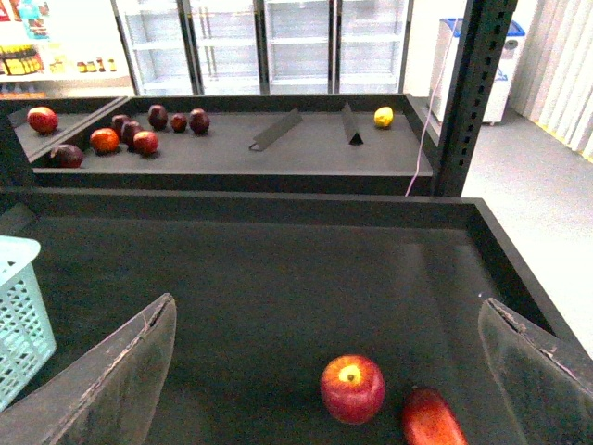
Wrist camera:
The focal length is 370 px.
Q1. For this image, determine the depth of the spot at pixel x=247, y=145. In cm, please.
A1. Measured from the camera, the spot at pixel x=247, y=145 is 124.1cm away.

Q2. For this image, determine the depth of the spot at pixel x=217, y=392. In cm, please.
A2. Measured from the camera, the spot at pixel x=217, y=392 is 50.8cm away.

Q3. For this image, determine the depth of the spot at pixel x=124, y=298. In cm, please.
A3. Measured from the camera, the spot at pixel x=124, y=298 is 66.3cm away.

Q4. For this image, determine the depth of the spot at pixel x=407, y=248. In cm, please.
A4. Measured from the camera, the spot at pixel x=407, y=248 is 77.5cm away.

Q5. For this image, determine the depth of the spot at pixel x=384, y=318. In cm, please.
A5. Measured from the camera, the spot at pixel x=384, y=318 is 61.9cm away.

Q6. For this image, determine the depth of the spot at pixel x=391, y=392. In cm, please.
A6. Measured from the camera, the spot at pixel x=391, y=392 is 49.7cm away.

